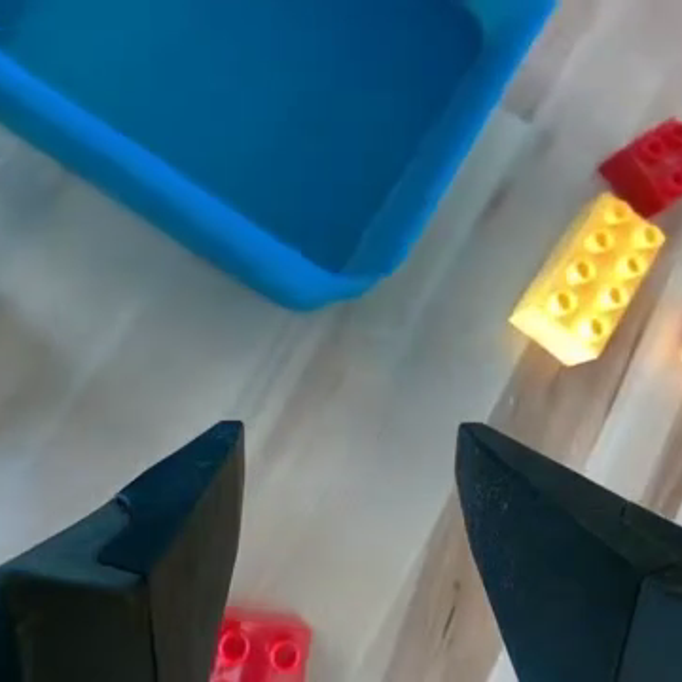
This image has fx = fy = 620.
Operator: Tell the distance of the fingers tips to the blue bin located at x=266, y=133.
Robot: 17.4 centimetres
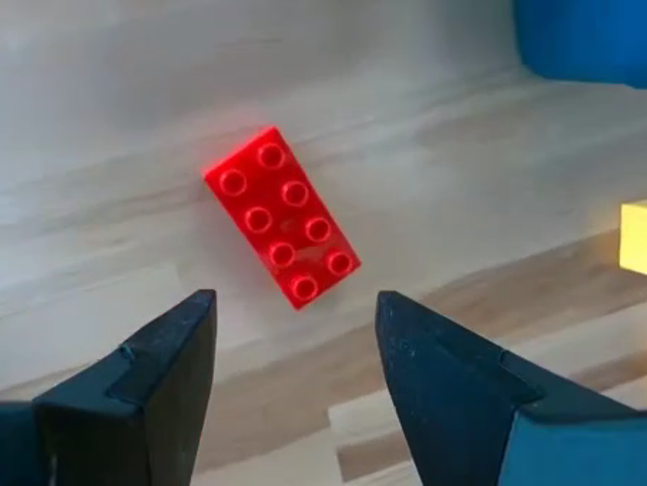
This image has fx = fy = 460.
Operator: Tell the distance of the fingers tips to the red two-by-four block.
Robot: 6.7 centimetres
